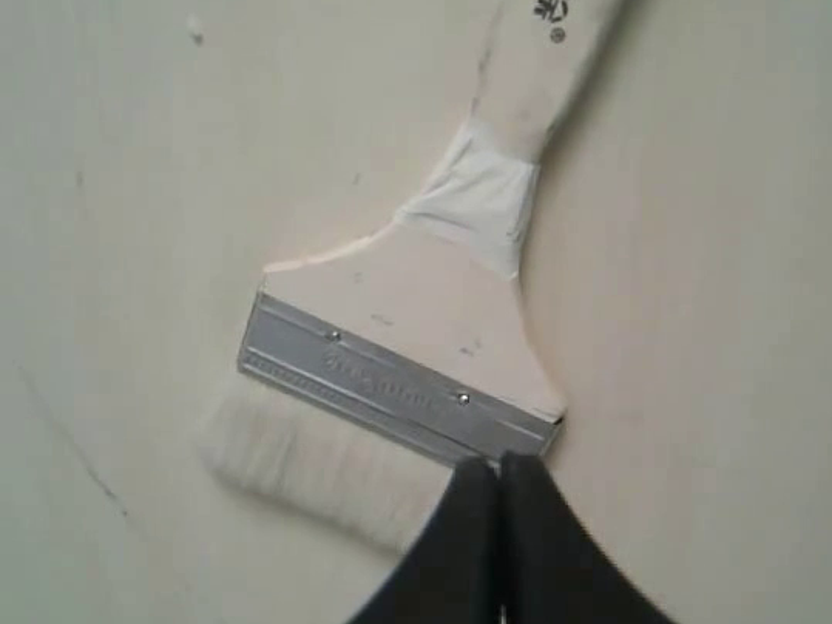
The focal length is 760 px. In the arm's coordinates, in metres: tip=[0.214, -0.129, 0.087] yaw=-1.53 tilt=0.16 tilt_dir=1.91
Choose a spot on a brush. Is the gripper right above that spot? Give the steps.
Brush: at (406, 368)
Spot straight below the gripper: (552, 286)
Offset right in the image ~ -0.039 m
Offset up in the image ~ -0.023 m
Image right, in the arm's axes = (cos(yaw), sin(yaw)) = (cos(-1.53), sin(-1.53)) = (0.041, -0.999)
Image up, in the arm's axes = (-sin(yaw), cos(yaw)) = (0.999, 0.041)
Move = offset right * image right + offset up * image up = -0.039 * (0.041, -0.999) + (-0.023) * (0.999, 0.041) = (-0.025, 0.038) m
Target = tip + move = (0.214, -0.129) + (-0.025, 0.038) = (0.189, -0.091) m
Length of the move = sqrt((-0.025)**2 + 0.038**2) = 0.045 m
Lined up (within 0.02 m)? 0.045 >= 0.02, so no
